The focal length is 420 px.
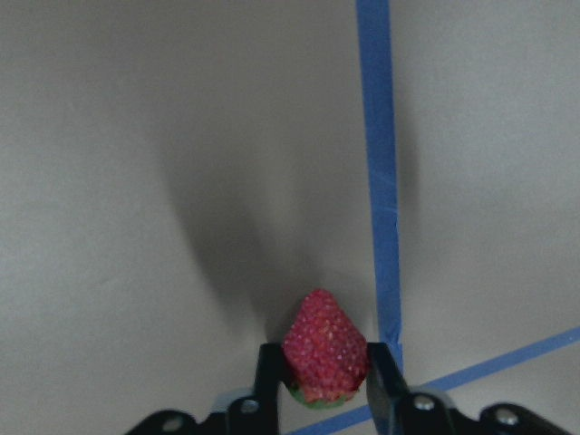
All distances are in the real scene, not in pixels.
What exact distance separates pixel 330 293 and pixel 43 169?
102mm

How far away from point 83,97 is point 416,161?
0.345ft

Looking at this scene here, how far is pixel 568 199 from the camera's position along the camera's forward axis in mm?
173

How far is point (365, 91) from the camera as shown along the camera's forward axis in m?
0.131

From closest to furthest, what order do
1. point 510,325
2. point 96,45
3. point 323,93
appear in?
point 96,45, point 323,93, point 510,325

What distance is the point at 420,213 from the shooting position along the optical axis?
156 mm

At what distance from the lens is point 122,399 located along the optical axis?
0.156m

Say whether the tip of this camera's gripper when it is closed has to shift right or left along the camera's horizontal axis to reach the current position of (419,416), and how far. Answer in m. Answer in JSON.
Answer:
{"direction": "right", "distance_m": 0.020}

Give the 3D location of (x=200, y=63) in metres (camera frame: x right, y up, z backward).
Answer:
(-0.025, 0.042, -0.115)

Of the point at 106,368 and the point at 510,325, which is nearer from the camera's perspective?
the point at 106,368

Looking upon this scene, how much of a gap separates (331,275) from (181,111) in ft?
0.258

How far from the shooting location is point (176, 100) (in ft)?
0.386

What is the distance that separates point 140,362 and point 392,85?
12.8cm

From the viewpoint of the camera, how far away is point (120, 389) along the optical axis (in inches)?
6.04

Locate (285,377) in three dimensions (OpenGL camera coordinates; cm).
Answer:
(-0.2, -5.5, -14.5)

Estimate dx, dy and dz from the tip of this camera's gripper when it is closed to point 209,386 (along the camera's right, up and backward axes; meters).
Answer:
(-0.044, -0.008, -0.004)

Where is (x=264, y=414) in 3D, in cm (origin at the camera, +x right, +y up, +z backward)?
(-0.7, -5.1, -11.0)

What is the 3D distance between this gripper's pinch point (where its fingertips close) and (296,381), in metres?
0.022

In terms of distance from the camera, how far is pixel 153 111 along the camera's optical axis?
0.385ft

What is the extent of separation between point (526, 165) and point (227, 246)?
0.116m

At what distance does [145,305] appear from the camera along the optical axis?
142mm

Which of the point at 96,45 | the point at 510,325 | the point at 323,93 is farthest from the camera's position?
the point at 510,325

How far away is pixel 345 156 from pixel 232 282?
5.8cm

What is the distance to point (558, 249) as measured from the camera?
18.4cm

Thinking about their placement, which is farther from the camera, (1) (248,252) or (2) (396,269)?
(2) (396,269)

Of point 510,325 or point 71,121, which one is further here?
point 510,325

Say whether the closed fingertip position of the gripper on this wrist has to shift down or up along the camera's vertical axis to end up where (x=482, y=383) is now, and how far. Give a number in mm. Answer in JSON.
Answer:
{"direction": "down", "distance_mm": 25}
